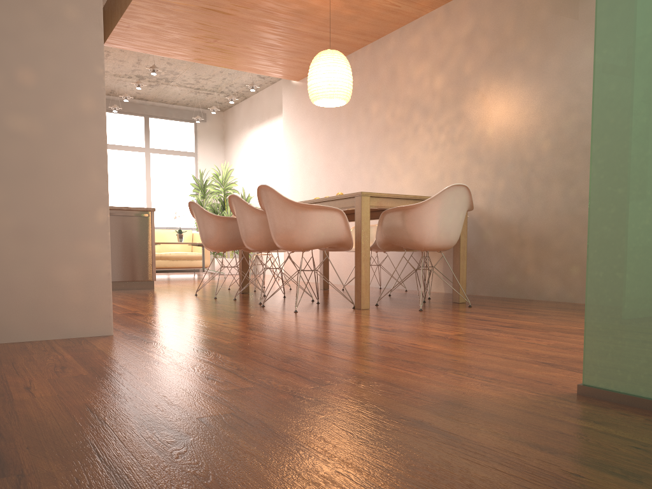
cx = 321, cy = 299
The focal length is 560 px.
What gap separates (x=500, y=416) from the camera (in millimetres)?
1338

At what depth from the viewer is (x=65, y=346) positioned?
2.39m

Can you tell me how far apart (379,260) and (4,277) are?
454 cm

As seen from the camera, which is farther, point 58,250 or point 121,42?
point 121,42

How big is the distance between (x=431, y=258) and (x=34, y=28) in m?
4.14

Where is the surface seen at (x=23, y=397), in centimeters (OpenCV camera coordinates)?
(-81, 27, 153)

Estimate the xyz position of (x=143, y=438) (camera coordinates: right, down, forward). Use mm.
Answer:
(-376, 294, 1185)

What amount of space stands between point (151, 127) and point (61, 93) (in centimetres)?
925

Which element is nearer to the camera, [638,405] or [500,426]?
[500,426]

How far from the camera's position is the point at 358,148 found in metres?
6.72

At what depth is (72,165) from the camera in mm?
2558

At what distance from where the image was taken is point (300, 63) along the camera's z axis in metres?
7.13

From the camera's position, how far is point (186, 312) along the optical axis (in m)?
3.76

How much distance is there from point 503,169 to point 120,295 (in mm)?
3721

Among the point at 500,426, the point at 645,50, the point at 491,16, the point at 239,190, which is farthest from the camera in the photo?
the point at 239,190

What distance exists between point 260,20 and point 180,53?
1.43 metres

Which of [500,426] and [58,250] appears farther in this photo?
[58,250]

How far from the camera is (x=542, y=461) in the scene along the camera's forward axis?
105 cm

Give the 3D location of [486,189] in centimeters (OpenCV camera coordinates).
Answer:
(150, -100, 510)

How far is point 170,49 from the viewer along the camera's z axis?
6.63 metres

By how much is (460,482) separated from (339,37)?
6.21 m

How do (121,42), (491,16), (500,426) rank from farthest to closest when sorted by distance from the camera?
(121,42) → (491,16) → (500,426)

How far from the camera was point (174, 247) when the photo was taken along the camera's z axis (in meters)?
10.2
